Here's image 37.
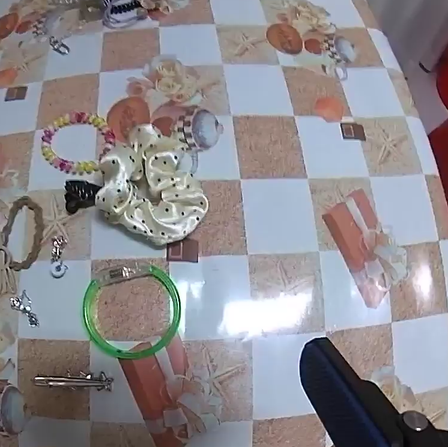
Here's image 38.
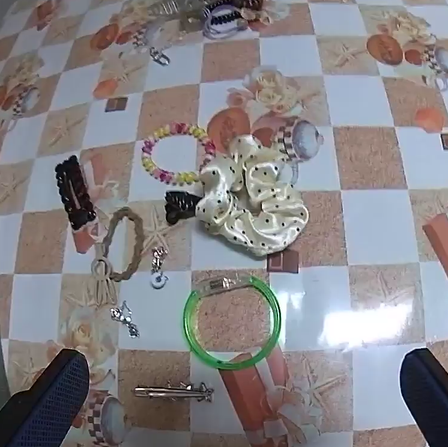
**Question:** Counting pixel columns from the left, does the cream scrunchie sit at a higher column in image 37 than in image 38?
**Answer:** no

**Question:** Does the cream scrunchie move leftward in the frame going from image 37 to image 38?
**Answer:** no

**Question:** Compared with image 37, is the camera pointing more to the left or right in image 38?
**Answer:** left

